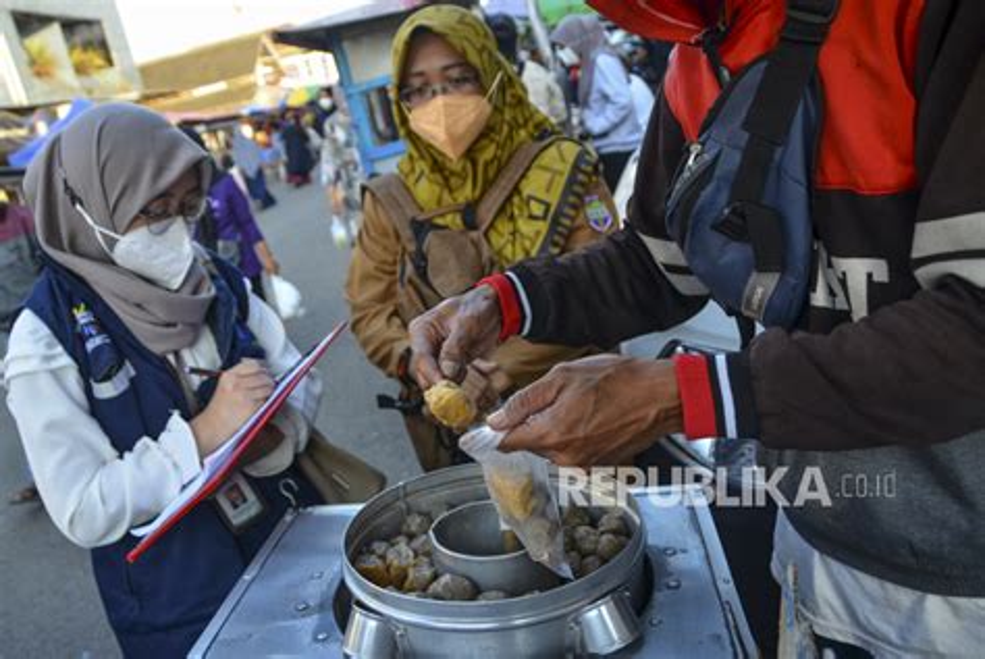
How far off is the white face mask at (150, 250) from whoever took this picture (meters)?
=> Approximately 1.323 m
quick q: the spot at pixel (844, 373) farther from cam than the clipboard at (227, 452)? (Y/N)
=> N
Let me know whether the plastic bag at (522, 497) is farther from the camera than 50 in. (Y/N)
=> N
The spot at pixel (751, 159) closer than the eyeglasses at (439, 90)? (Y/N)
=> Y
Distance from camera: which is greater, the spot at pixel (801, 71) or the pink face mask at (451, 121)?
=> The pink face mask at (451, 121)
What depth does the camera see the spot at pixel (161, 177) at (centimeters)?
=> Approximately 132.4 cm
